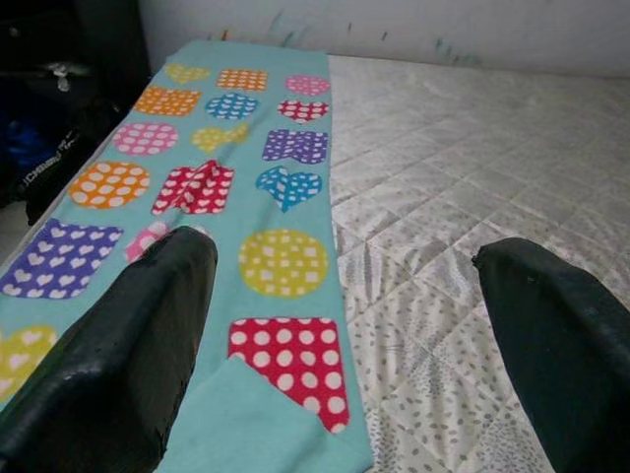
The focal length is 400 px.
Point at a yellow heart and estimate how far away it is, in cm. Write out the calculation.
Position in the image: (182, 74)
Edges: (166, 71), (204, 78)
Apparent size = √((204 - 166)² + (78 - 71)²) = 39 px
Physical size ≈ 10.6 cm
Depth = focal length · physical size / apparent size = 400 · 10.6 / 39 = 108.7 cm
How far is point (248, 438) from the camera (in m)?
0.398
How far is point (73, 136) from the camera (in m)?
1.156
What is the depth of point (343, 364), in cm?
47.5
